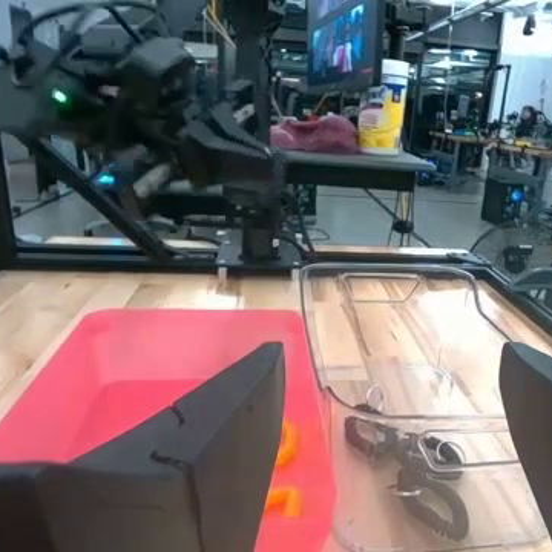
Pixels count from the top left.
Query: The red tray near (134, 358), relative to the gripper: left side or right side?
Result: Left
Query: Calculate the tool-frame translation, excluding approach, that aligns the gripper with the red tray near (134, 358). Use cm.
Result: Left: 20.4 centimeters and down: 16.7 centimeters
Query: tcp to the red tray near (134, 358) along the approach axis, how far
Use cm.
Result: Approximately 29.4 centimeters
